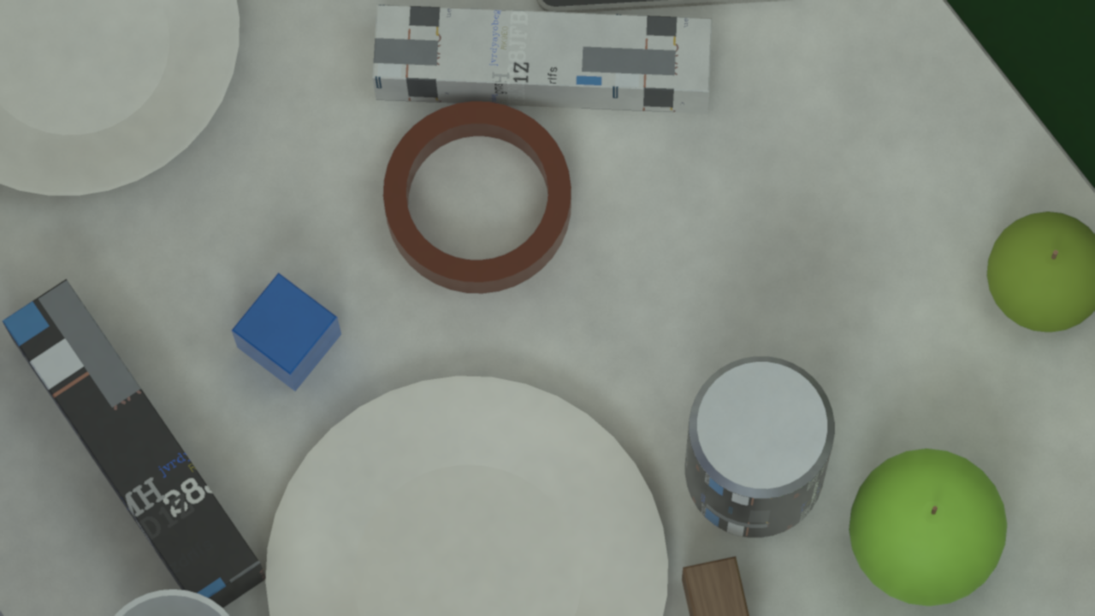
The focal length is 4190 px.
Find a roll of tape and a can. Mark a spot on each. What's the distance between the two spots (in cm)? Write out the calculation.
Roll of tape: pixel (449, 131), depth ~ 225.8 cm
Can: pixel (758, 446), depth ~ 212.0 cm
Difference in the image plane ~ 22.9 cm
Depth difference = 225.8 - 212.0 = 13.8 cm
Straight-line distance = sqrt(difference in the image plane**2 + depth difference**2) = sqrt(22.9**2 + 13.8**2) = 26.7 cm
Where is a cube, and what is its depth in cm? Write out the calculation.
Location: (287, 331)
Opposite edges: (252, 304), (321, 359)
Span in the image = sqrt((321 - 252)**2 + (359 - 304)**2) = 88 px
Actual span ~ 4.8 cm
Depth = focal length * actual span / span in the image = 4190 * 4.8 / 88 = 228.5 cm
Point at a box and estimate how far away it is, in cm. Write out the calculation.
Location: (542, 58)
Opposite edges: (374, 51), (709, 65)
Span in the image = sqrt((709 - 374)**2 + (65 - 51)**2) = 335 px
Actual span ~ 18.0 cm
Depth = focal length * actual span / span in the image = 4190 * 18.0 / 335 = 225.1 cm
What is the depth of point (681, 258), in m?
2.259
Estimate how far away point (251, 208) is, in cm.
226.9
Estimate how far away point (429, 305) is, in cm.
225.4
